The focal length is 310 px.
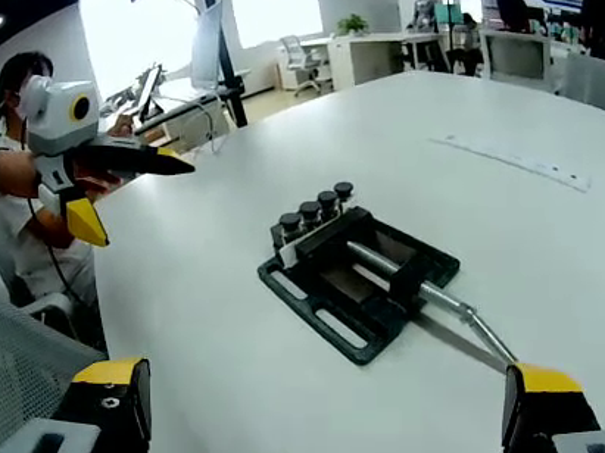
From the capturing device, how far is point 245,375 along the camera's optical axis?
0.227m

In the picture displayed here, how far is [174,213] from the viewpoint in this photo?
18.38 inches

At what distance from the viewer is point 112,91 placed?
3.290 m

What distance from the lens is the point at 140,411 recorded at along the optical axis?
0.080 m

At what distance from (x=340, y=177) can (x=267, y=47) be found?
15.299 feet

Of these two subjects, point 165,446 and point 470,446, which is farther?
point 165,446

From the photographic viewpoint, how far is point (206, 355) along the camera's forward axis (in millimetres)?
248

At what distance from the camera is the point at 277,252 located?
0.312m

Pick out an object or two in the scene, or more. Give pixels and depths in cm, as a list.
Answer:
- dark vise (358, 271): 26.1 cm

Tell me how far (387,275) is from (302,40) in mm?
5162

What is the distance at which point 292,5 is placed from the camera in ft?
13.346

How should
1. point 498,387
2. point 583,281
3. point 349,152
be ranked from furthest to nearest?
point 349,152
point 583,281
point 498,387

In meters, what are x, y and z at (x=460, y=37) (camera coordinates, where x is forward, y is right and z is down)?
(3.000, 1.934, -2.353)

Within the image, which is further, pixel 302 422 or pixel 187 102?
pixel 187 102

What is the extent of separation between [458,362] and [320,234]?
0.528 feet

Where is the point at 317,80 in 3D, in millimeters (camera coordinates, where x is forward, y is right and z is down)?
(3990, 188, -2026)

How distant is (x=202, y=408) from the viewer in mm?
207

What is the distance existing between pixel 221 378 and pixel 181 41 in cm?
443.9
